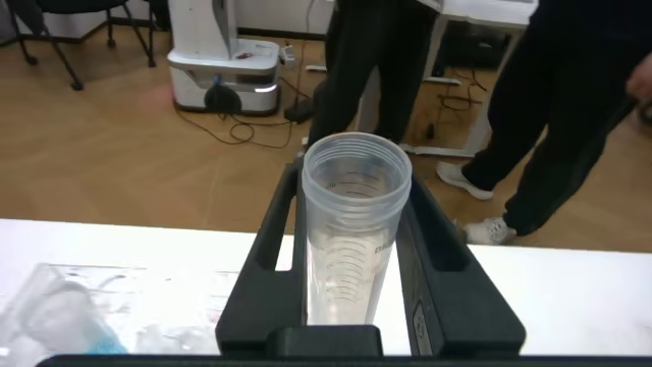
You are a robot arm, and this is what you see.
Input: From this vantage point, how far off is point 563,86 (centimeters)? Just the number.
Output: 93.7
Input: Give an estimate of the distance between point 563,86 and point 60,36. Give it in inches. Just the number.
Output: 122.6
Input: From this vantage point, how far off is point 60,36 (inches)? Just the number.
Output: 94.8
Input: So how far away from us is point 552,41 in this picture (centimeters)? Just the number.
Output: 92.8
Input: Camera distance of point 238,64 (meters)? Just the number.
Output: 1.720
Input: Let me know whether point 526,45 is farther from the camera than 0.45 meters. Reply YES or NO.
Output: YES
